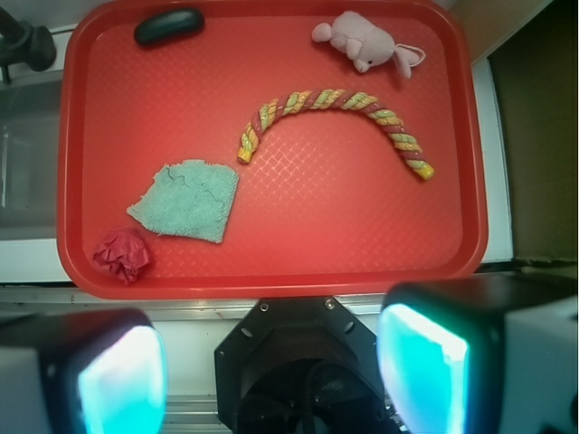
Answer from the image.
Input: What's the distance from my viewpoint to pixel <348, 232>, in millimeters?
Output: approximately 285 mm
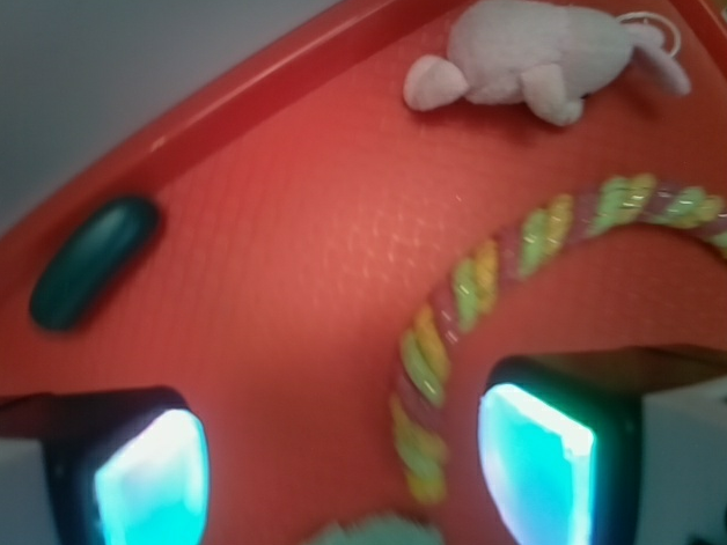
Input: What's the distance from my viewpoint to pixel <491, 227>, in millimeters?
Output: approximately 151 mm
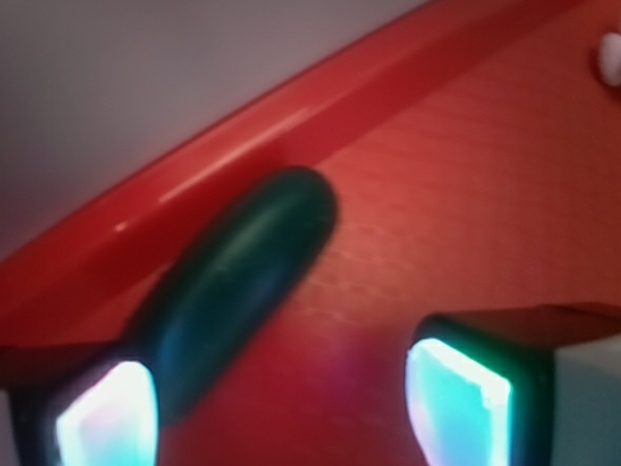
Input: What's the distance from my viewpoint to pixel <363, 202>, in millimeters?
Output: approximately 102 mm
